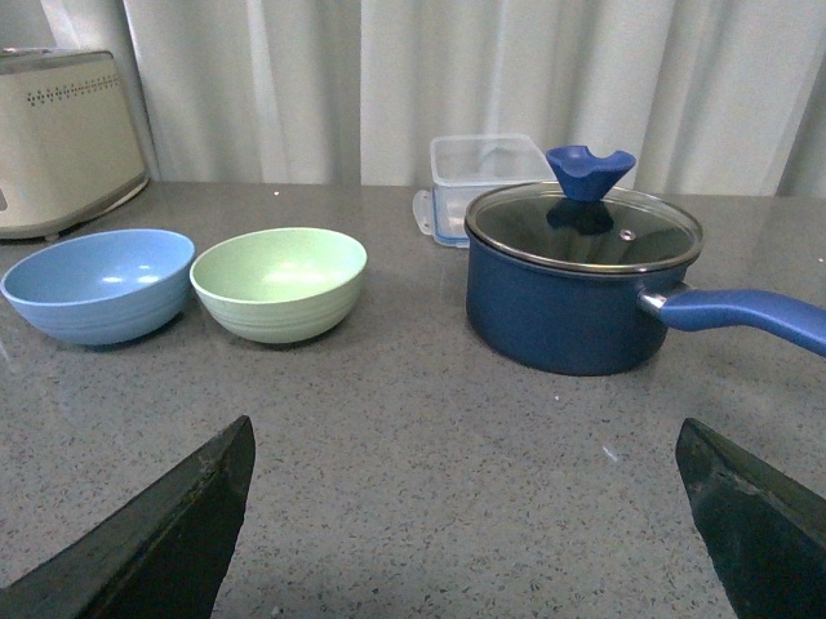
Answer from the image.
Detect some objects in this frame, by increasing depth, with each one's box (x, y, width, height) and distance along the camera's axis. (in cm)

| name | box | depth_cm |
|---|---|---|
| blue pot with lid | [465, 146, 361, 229] | 31.7 |
| green bowl | [190, 228, 177, 116] | 45.7 |
| blue bowl | [0, 230, 195, 116] | 45.8 |
| beige toaster | [0, 49, 148, 190] | 58.5 |
| clear plastic container | [430, 134, 125, 112] | 73.4 |

